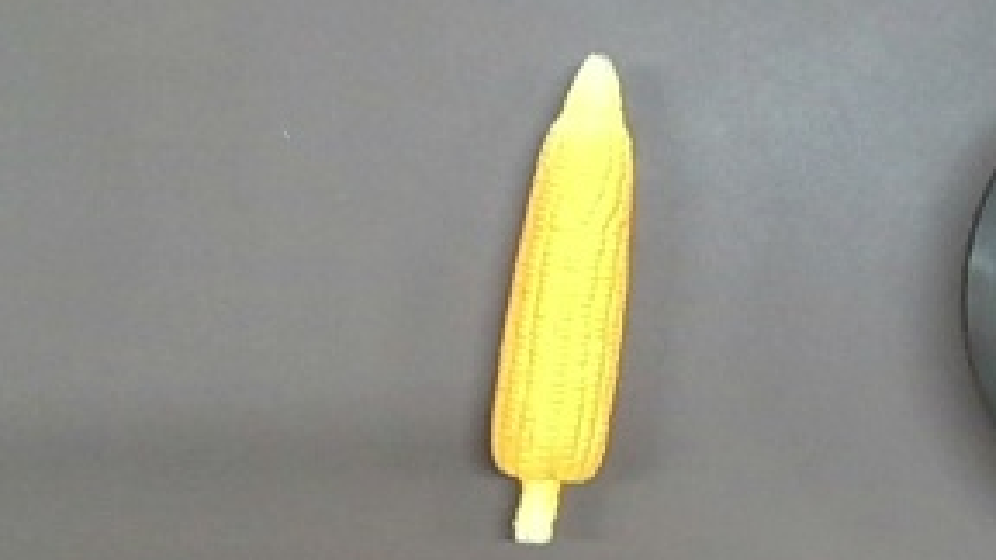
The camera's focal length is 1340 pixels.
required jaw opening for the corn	47 millimeters.
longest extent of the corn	207 millimeters.
